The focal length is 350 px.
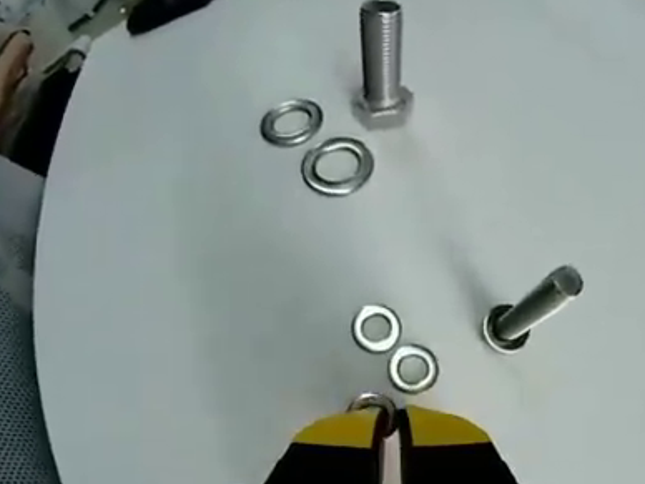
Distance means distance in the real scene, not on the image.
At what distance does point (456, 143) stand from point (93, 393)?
0.23m

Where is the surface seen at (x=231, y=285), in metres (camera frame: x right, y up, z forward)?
(-0.041, -0.019, 0.154)

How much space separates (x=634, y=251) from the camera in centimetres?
12.5

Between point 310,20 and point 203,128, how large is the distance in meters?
0.13

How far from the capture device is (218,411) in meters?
0.13

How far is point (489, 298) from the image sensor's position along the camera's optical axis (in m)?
0.13

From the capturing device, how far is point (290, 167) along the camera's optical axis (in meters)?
0.18

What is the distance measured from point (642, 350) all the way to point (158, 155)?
28.7cm

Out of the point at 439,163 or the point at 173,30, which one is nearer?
the point at 439,163

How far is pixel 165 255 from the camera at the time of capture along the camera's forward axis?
6.63 inches

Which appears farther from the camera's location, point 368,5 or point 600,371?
point 368,5

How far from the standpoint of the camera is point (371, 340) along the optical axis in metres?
0.13

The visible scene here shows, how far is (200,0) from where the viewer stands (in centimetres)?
30.4

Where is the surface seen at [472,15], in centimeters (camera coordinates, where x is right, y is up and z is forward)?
(11.6, 19.1, 23.0)

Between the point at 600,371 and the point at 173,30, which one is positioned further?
the point at 173,30

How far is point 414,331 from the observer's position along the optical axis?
0.13m

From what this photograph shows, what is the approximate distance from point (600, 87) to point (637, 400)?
0.700ft
